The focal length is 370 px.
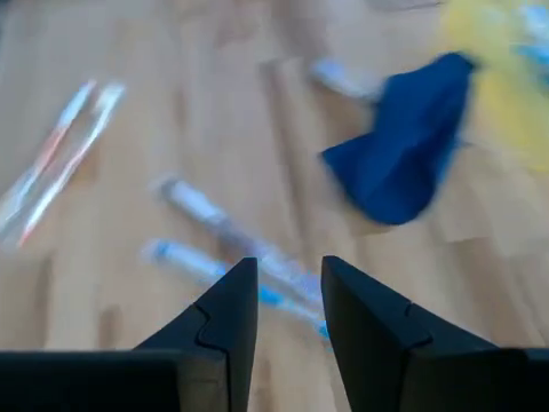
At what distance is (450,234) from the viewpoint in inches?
13.40

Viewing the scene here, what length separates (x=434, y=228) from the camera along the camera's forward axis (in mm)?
342

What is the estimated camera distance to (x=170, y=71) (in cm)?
42.5

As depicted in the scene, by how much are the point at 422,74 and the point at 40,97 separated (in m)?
0.417

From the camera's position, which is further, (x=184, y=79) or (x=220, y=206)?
(x=184, y=79)

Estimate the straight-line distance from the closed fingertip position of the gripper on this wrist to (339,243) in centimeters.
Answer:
23.1

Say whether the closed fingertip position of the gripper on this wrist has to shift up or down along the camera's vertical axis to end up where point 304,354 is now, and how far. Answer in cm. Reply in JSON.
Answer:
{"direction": "down", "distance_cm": 9.8}

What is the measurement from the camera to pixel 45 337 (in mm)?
291

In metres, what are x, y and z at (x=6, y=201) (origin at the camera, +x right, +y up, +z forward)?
(-0.254, 0.004, 0.339)

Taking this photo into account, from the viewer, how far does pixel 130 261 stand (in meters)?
0.322

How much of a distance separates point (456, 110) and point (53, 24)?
0.490 meters

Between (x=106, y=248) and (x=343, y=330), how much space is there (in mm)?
293

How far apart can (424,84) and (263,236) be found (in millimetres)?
224

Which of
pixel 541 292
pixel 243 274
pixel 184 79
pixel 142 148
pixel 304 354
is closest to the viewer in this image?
pixel 243 274

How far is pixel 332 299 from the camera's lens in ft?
0.304

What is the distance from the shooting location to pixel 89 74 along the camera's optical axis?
0.421m

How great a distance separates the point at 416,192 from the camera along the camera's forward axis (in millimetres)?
349

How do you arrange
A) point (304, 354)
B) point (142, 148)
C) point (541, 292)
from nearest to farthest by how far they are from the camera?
point (304, 354)
point (541, 292)
point (142, 148)

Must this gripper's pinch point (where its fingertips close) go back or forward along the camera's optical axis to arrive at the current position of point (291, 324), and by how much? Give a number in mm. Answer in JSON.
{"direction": "forward", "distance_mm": 192}

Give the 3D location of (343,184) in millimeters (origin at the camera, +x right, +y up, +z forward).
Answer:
(66, 20, 358)

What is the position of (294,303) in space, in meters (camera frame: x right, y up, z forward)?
(0.016, -0.081, 0.307)

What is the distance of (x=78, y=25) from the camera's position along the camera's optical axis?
459mm

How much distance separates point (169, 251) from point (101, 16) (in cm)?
34.5

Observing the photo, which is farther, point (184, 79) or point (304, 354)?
point (184, 79)

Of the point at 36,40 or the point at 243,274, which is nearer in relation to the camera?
the point at 243,274

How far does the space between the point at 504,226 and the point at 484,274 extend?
0.179 ft

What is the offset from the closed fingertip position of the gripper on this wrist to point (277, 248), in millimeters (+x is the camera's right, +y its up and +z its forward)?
(-4, -20, 221)
